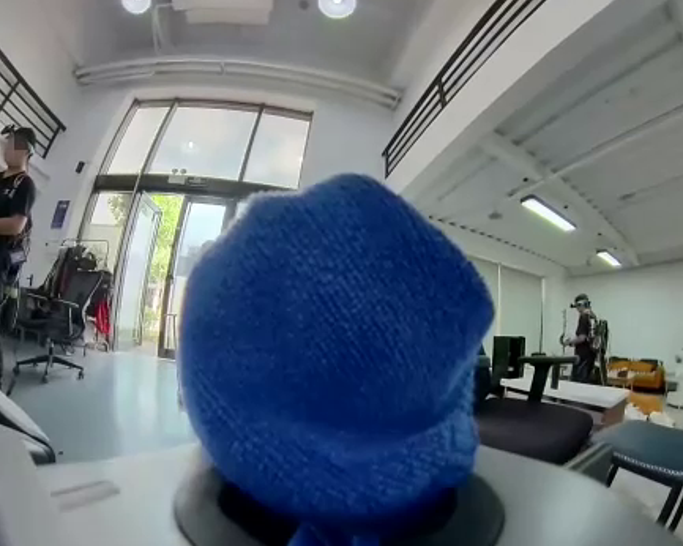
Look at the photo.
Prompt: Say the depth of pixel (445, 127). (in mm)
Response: 1976 mm or so.

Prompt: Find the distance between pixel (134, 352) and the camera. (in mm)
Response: 2838 mm.

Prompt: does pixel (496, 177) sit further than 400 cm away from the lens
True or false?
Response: false

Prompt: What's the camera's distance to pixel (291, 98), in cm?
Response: That's 371.7 cm.

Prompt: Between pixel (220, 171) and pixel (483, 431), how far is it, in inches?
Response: Around 168.6 in.

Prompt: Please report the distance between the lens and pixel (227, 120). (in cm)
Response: 370.8 cm, roughly.

